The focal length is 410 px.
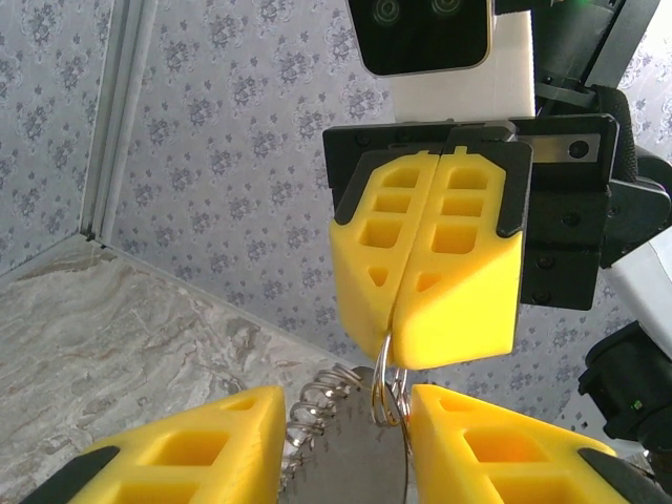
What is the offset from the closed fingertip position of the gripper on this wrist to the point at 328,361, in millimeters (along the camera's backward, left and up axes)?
(-674, 25, -168)

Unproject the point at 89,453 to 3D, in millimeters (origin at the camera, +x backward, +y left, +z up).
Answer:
(-64, 39, -31)

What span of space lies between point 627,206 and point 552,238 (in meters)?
0.094

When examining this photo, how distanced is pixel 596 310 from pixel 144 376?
0.749 meters

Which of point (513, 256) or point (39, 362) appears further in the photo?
point (39, 362)

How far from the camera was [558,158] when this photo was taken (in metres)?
0.142

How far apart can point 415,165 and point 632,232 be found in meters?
0.167

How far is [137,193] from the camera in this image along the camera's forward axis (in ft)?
2.501

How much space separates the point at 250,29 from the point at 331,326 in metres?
0.543

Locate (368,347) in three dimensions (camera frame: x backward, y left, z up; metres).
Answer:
(-0.103, -0.007, -0.024)

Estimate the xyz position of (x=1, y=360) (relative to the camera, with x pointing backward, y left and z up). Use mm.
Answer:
(-516, 430, -137)

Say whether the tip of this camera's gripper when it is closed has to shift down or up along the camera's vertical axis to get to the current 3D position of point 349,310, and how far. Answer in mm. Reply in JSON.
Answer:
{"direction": "up", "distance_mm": 20}

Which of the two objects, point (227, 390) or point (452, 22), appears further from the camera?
point (227, 390)

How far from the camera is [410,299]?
9.2 centimetres

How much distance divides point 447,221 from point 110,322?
25.81 inches

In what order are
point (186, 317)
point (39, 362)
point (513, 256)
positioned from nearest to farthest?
point (513, 256) < point (39, 362) < point (186, 317)

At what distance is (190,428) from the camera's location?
7.1 centimetres

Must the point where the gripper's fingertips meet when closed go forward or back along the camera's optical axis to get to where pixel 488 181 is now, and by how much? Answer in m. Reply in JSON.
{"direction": "forward", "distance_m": 0.021}

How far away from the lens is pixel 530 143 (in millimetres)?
144

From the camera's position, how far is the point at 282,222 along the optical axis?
743 mm

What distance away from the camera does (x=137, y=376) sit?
57.7 cm

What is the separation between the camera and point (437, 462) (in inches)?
2.63

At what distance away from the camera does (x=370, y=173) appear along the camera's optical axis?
0.129 metres

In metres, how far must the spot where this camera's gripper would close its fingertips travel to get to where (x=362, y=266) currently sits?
0.033

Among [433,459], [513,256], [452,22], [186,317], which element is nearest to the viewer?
[433,459]

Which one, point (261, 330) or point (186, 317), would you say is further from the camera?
point (261, 330)

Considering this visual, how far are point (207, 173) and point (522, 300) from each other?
2.162 feet
